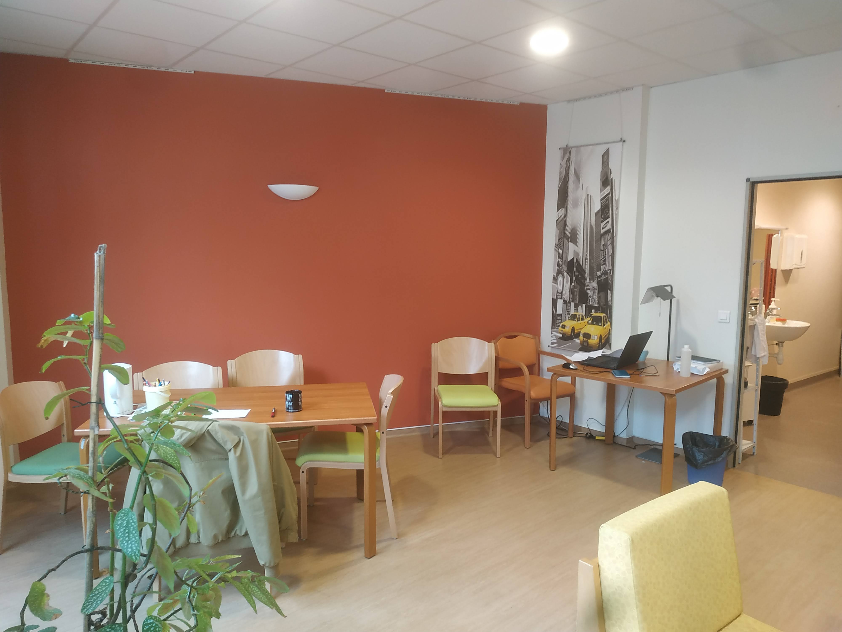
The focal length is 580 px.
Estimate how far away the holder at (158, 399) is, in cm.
299.5
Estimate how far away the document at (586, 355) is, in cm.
447.4
